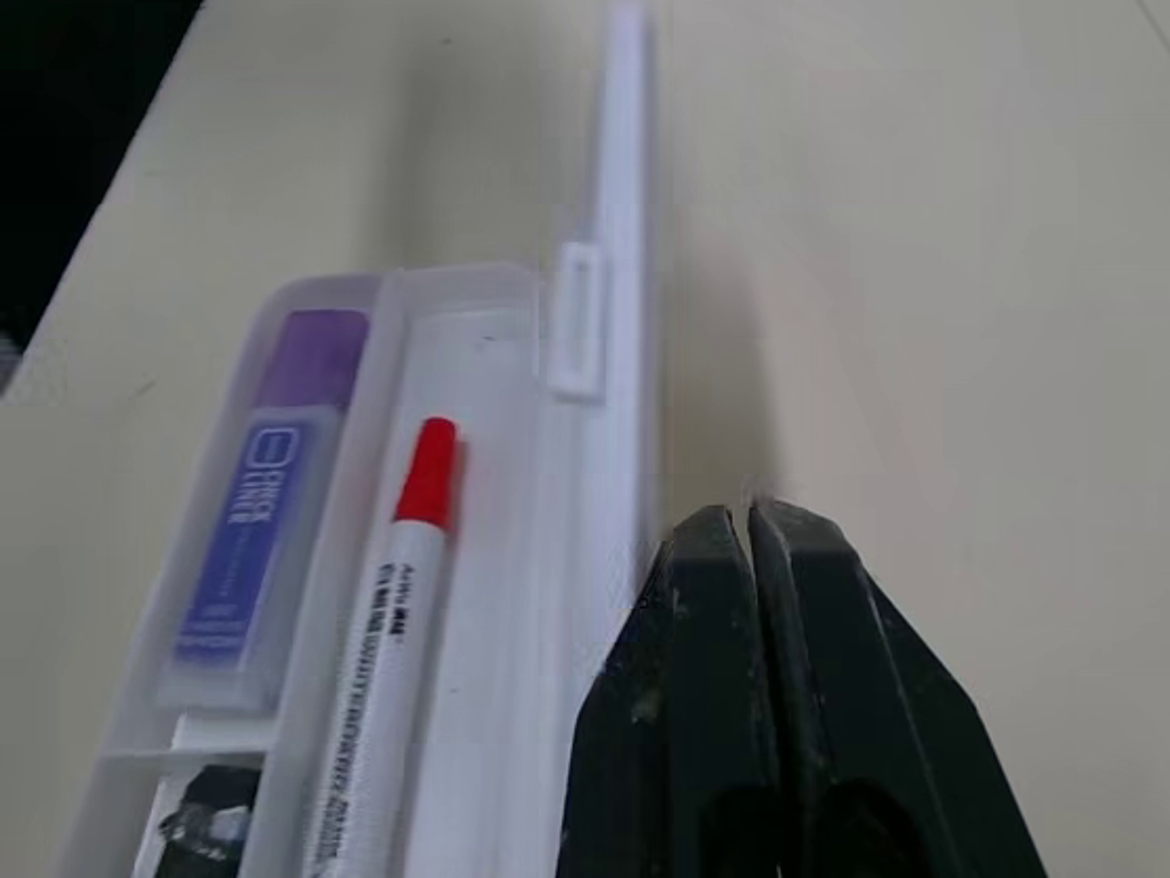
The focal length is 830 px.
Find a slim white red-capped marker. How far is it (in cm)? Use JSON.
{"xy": [348, 851], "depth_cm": 16.3}
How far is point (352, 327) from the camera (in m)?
0.24
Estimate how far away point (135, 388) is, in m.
0.24
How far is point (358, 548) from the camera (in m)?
0.20
